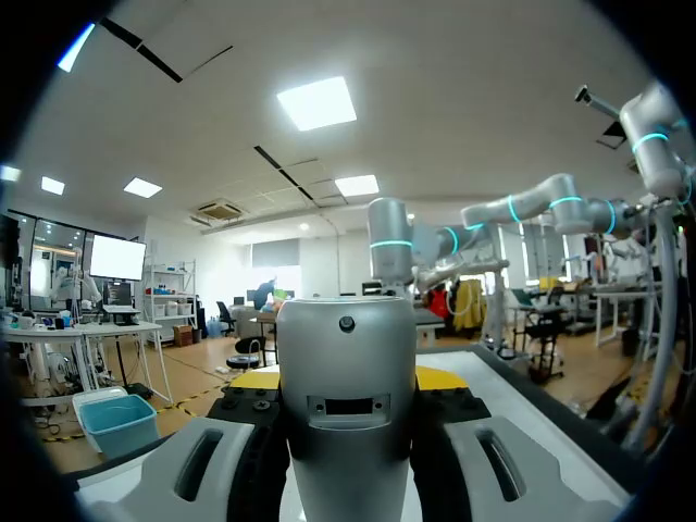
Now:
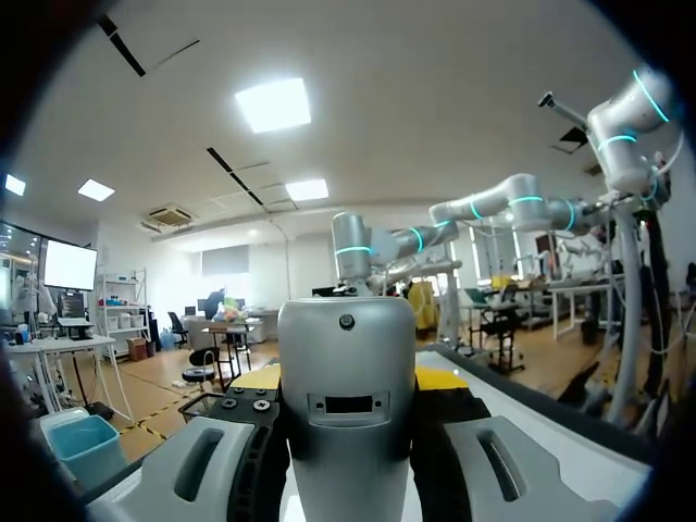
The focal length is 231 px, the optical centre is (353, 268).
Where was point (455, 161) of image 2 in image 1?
[502, 156]
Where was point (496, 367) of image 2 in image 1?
[535, 372]
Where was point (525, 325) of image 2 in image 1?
[569, 330]
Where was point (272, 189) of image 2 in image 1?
[322, 185]
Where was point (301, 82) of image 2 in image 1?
[343, 80]
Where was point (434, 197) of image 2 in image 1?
[482, 194]
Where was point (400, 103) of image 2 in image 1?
[443, 99]
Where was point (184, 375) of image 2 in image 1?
[228, 362]
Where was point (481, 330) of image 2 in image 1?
[525, 332]
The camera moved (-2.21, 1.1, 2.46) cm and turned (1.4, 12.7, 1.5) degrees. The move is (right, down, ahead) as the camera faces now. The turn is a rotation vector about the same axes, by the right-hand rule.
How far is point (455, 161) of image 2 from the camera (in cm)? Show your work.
Same point in image 1: (502, 156)
Lens distortion: too large to triangulate
Depth by eye ≈ 273.6 cm
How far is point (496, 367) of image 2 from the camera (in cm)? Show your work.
Same point in image 1: (535, 372)
Lens distortion: too large to triangulate
Depth by eye ≈ 192.3 cm
